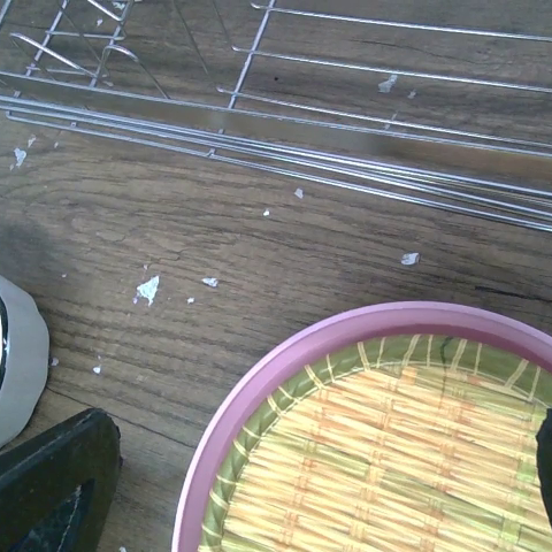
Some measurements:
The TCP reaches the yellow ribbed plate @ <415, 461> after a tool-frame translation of 3.7 cm to the right, 7.6 cm down and 6.3 cm forward.
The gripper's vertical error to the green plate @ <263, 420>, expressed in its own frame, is 6.6 cm down.
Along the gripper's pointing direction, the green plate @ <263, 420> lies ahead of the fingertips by 7.6 cm.
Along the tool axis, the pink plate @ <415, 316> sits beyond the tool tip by 9.3 cm.
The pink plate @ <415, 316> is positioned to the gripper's right.
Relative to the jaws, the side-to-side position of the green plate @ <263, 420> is 2.7 cm to the left.
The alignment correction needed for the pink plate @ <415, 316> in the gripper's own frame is 3.7 cm to the right and 2.4 cm down.
